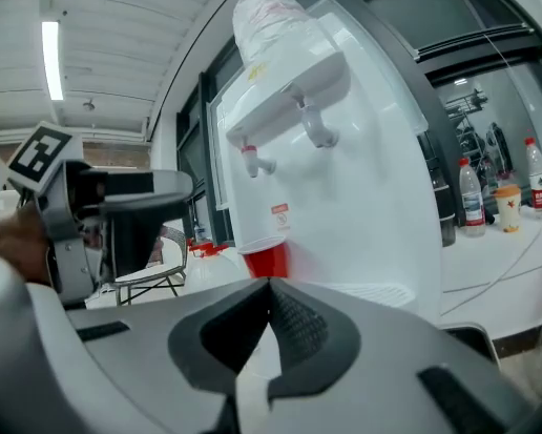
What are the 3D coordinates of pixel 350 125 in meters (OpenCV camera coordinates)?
(0.101, -0.113, 0.169)

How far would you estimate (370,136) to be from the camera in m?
0.15

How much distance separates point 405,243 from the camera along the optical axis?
5.64 inches

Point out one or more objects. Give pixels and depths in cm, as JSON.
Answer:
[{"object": "cup", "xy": [267, 260], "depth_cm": 22.7}]

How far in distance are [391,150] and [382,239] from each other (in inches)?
3.83

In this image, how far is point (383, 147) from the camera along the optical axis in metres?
0.14

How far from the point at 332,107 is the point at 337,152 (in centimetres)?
6.6

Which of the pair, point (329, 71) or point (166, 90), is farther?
point (166, 90)

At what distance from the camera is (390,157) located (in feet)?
0.42

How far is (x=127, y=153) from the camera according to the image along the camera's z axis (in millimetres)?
2389

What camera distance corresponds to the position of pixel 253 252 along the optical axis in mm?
225

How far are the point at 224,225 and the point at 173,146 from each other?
5.589ft

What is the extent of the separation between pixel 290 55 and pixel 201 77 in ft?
7.43

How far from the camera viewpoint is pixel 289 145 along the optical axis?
23.2cm

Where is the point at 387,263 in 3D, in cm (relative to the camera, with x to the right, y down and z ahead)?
(13.4, 5.6, 16.1)

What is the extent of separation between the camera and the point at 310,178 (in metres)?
0.22

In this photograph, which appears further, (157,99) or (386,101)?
(157,99)
